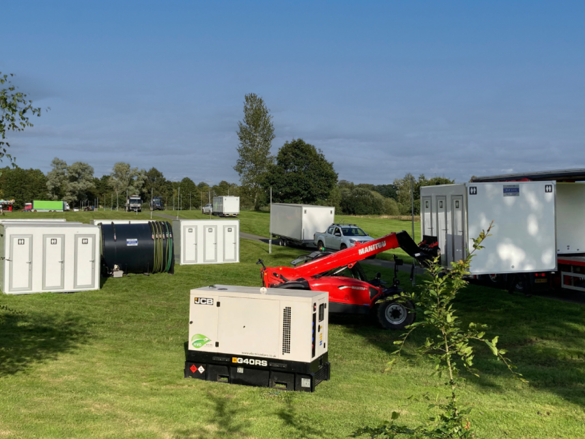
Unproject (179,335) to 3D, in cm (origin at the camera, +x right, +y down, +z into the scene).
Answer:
(-284, 294, 1304)

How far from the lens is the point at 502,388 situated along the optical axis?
923 cm

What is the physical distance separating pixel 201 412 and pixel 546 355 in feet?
27.2

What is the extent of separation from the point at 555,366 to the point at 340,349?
4549mm

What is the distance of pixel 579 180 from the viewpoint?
57.4 ft

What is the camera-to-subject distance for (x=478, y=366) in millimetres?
10635

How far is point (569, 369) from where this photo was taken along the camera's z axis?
10.7 meters

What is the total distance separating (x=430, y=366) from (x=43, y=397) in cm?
719

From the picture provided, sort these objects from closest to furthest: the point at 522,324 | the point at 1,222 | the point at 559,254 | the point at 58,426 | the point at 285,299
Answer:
the point at 58,426, the point at 285,299, the point at 522,324, the point at 559,254, the point at 1,222

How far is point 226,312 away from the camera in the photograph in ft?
29.6

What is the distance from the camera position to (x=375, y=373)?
10054 mm

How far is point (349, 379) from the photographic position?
31.2 feet

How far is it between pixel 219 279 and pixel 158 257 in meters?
3.13

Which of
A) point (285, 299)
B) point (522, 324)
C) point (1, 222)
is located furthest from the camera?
point (1, 222)

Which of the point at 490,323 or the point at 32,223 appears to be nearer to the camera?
the point at 490,323

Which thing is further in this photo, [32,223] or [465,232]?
[32,223]

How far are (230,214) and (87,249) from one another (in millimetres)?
45206

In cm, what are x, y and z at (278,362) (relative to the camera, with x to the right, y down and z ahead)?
(-24, 240, 870)

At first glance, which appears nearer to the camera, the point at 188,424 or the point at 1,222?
the point at 188,424

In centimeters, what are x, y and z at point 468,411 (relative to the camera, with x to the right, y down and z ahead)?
(133, 146, 394)

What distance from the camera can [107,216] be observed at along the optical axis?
2379 inches

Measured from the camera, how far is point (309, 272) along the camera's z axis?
1453 centimetres

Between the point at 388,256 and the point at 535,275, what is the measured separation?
14.4 m
